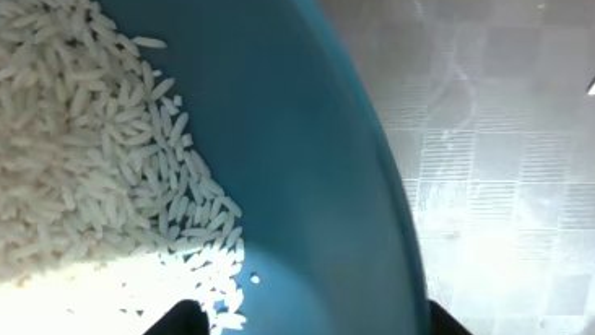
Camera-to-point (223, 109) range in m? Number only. 0.105
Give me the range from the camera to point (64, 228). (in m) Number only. 0.115
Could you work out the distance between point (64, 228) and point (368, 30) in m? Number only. 0.079
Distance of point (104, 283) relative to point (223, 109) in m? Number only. 0.049
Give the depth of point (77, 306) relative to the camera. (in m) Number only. 0.121
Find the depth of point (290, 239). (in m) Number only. 0.110
